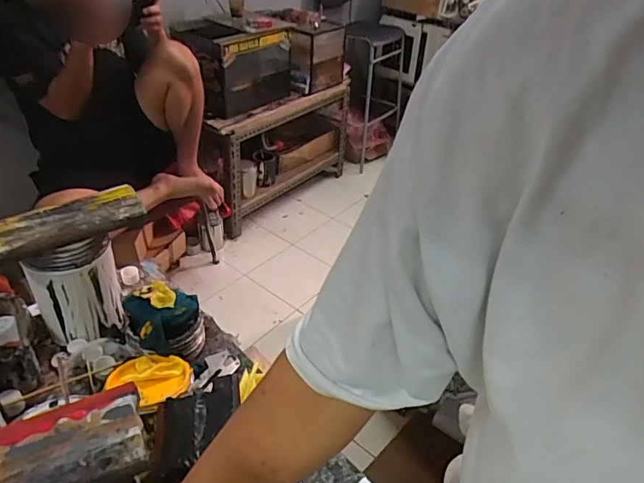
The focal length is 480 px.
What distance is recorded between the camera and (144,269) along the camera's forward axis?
0.836 metres

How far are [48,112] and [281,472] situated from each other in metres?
1.659

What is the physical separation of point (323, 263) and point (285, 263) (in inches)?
6.83

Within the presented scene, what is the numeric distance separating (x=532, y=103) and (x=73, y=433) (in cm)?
42.5

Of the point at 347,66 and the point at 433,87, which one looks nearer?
the point at 433,87

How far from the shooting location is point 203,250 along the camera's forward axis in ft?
7.236

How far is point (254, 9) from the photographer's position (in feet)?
8.333

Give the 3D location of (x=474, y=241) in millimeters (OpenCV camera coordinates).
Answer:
(74, 0, 234)

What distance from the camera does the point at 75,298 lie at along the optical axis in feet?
2.151

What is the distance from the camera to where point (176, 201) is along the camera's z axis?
5.610ft

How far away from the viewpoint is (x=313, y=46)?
238.8 centimetres

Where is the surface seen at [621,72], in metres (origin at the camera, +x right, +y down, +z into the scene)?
(0.112, -0.063, 0.179)

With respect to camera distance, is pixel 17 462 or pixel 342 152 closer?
pixel 17 462

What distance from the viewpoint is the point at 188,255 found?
7.079ft

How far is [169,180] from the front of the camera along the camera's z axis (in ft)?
5.458

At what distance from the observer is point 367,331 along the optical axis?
0.318 meters

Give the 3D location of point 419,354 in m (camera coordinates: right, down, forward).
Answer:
(0.060, 0.070, 0.298)

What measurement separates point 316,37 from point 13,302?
2064mm

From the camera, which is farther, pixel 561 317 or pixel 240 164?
pixel 240 164

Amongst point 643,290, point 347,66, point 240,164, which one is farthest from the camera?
point 347,66

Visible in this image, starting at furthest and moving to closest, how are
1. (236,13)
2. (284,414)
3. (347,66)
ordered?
(347,66)
(236,13)
(284,414)

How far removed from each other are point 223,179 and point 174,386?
1606 millimetres

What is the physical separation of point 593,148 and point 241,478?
1.117ft
